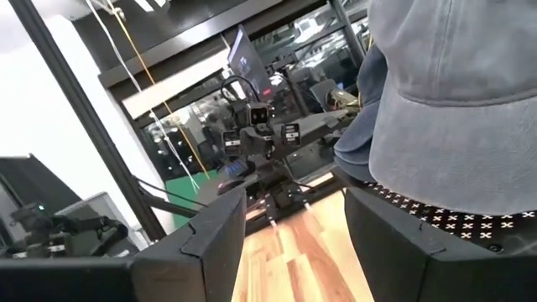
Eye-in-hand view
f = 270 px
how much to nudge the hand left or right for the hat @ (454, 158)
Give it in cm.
12.6 right
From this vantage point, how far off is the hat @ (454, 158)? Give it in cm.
20.4
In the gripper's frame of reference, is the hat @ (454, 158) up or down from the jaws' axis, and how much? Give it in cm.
2.0 down
